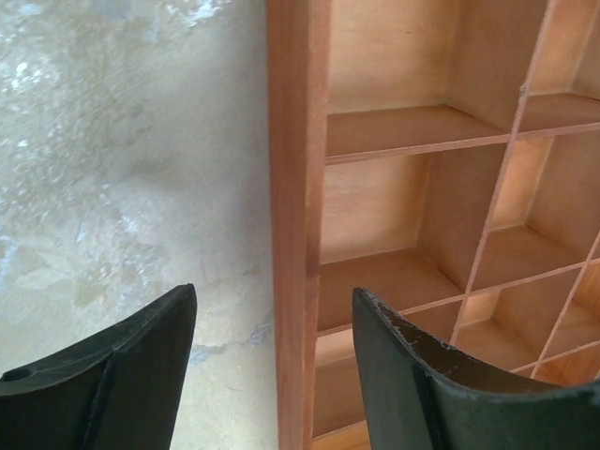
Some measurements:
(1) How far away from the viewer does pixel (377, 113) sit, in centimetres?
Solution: 18.4 centimetres from the camera.
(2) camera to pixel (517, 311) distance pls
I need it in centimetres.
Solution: Close to 28.4 centimetres.
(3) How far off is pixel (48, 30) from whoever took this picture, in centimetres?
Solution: 13.2 centimetres or so.
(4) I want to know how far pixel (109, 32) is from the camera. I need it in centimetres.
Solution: Approximately 13.8 centimetres.
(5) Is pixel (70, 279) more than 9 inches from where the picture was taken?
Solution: No.
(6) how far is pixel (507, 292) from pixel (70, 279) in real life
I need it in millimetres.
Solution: About 276 millimetres, straight-line.
